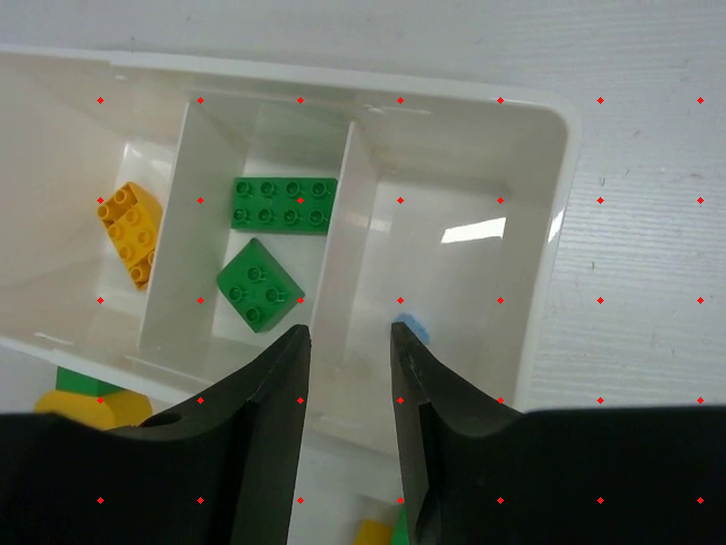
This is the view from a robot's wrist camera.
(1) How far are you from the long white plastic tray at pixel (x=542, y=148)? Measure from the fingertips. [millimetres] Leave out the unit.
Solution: 101
